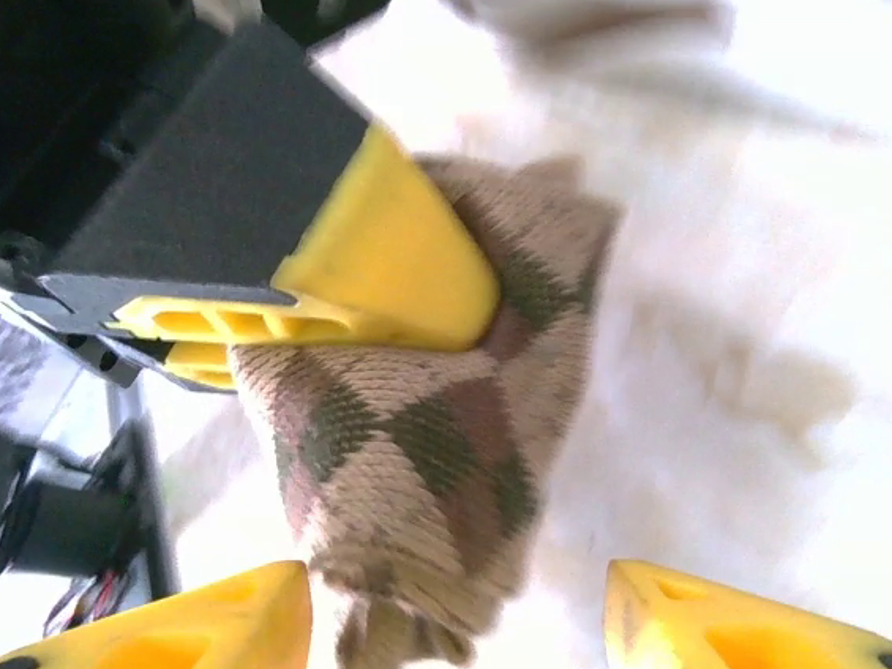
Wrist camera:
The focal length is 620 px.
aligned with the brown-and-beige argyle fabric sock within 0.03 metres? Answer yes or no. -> Yes
